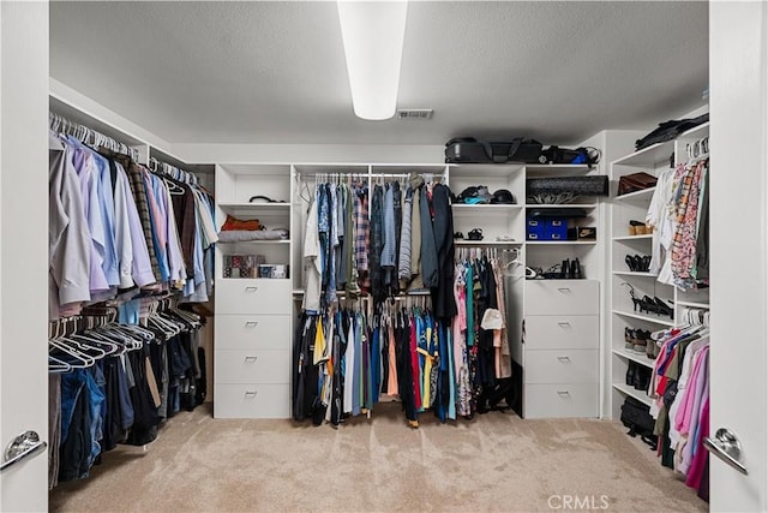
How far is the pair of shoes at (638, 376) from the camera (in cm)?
255.5
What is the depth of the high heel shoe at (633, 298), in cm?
260.2
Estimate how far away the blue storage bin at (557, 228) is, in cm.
278.3
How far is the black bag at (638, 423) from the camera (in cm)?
241.2
